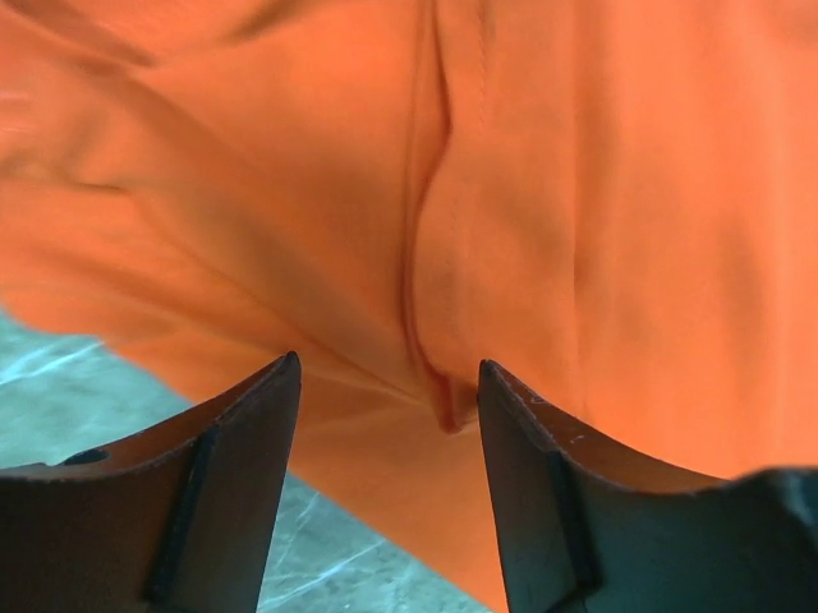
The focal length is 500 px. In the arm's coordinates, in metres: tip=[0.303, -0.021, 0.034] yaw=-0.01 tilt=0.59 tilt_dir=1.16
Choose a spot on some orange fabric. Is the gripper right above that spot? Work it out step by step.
Orange fabric: pixel (404, 192)
Spot straight below the gripper: (373, 340)
Error right in the picture ~ 0.010 m
Error up in the picture ~ 0.049 m
Picture right, in the arm's axes = (cos(yaw), sin(yaw)) = (cos(-0.01), sin(-0.01)) = (1.000, -0.010)
Picture up, in the arm's axes = (-sin(yaw), cos(yaw)) = (0.010, 1.000)
Move = error right * picture right + error up * picture up = 0.010 * (1.000, -0.010) + 0.049 * (0.010, 1.000) = (0.010, 0.049) m
Goal = tip + move = (0.303, -0.021) + (0.010, 0.049) = (0.313, 0.028) m
Length of the move = sqrt(0.010**2 + 0.049**2) = 0.050 m
Lined up (within 0.02 m)? 0.050 >= 0.02, so no
